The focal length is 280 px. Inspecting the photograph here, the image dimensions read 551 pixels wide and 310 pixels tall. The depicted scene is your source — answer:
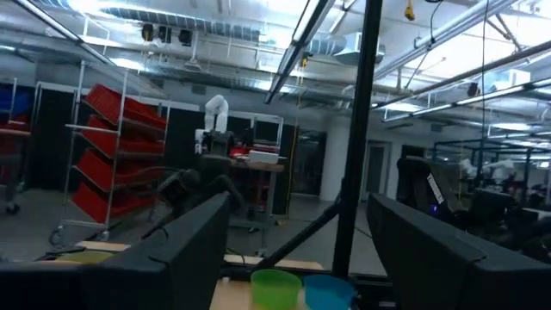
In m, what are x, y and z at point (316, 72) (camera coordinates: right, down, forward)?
(0.617, -1.358, 4.443)

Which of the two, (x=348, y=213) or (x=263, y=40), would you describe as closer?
(x=348, y=213)

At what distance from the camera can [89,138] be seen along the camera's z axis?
257.1 cm

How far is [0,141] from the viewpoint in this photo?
122.60 inches

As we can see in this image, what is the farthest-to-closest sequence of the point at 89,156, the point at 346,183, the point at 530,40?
the point at 530,40 > the point at 89,156 > the point at 346,183

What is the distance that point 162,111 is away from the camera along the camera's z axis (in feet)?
12.80

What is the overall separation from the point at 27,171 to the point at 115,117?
2.29 metres

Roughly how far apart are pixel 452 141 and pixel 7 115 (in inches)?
263.36

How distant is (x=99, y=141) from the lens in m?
2.58

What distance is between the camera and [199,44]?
3999mm

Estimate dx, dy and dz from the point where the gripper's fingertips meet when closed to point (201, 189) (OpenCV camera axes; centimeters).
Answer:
(-15.1, 4.0, 40.4)

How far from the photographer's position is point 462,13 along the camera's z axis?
283.6cm

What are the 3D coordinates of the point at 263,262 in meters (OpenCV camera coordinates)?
(-0.037, 0.279, 0.744)

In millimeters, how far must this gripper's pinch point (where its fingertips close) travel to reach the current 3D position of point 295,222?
4263

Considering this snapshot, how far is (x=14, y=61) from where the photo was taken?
3.82m

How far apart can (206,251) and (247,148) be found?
123.22 inches

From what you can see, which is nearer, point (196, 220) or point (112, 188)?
point (196, 220)

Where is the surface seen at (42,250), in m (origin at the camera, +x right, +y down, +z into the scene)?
(-2.035, 0.798, 2.385)

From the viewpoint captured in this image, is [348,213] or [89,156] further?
[89,156]

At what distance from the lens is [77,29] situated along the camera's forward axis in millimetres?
3588

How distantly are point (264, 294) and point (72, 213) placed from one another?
3.31 meters

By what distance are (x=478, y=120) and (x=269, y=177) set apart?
155.54 inches

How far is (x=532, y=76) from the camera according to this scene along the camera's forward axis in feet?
12.37

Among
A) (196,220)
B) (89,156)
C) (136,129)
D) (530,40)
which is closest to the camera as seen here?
(196,220)

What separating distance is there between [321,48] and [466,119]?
3096 mm

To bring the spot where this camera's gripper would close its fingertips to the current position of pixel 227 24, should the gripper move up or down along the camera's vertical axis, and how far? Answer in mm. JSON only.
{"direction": "up", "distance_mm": 1666}

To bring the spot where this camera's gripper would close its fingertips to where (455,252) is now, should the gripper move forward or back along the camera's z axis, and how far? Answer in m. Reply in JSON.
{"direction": "back", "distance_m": 0.047}
